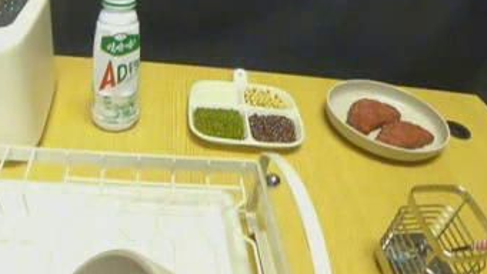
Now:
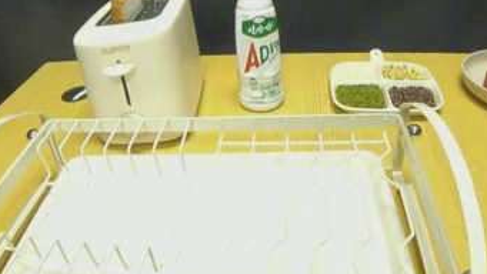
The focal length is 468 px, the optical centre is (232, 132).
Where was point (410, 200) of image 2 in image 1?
[263, 249]
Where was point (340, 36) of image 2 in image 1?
[205, 47]
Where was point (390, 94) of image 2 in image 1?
[250, 123]
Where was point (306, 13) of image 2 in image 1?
[173, 21]
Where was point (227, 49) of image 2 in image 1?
[84, 55]
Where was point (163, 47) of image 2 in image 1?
[13, 61]
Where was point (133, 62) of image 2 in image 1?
out of view
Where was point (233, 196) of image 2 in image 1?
[76, 235]
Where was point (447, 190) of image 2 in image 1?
[299, 238]
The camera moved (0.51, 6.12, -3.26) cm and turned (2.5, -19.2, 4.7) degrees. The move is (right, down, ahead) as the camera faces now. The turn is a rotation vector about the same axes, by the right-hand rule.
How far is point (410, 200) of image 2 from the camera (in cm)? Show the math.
Same point in image 1: (263, 249)
Lens distortion: too large to triangulate
Estimated depth ≈ 40.0 cm
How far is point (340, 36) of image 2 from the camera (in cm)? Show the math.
Same point in image 1: (205, 47)
Lens distortion: too large to triangulate
Estimated depth ≈ 88.2 cm
